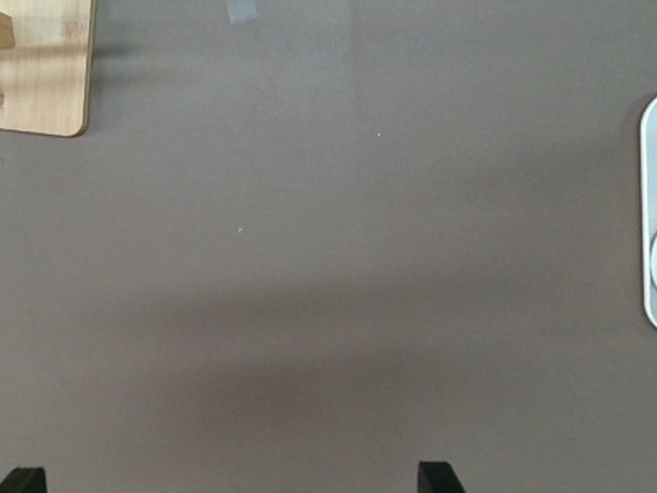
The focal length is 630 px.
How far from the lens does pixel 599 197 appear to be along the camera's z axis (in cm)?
56.8

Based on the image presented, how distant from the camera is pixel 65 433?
0.58 metres

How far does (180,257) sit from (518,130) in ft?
1.03

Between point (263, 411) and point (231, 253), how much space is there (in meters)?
0.15

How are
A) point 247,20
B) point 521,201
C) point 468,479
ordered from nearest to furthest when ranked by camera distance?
point 247,20
point 521,201
point 468,479

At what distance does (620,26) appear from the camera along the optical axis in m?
0.55

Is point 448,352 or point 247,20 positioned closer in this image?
point 247,20

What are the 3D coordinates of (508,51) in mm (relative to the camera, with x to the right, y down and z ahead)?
(152, -166, 545)

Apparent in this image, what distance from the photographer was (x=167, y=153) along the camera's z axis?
1.780 ft

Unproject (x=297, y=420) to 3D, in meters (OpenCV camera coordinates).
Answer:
(-0.030, 0.162, 0.585)

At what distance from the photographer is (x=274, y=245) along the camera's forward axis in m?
0.56

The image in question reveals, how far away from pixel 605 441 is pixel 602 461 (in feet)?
0.06

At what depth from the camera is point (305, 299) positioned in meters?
0.57

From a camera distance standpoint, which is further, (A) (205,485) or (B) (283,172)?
(A) (205,485)

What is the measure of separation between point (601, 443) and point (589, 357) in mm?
84

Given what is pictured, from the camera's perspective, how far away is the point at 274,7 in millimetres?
529

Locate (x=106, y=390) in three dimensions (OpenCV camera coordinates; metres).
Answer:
(-0.208, 0.134, 0.572)

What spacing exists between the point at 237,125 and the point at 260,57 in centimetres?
6.1

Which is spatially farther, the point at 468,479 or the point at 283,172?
the point at 468,479

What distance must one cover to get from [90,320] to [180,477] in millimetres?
173

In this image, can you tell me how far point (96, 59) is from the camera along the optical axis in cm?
52.7

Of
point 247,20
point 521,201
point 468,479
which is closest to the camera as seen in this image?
point 247,20

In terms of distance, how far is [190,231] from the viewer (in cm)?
55.4
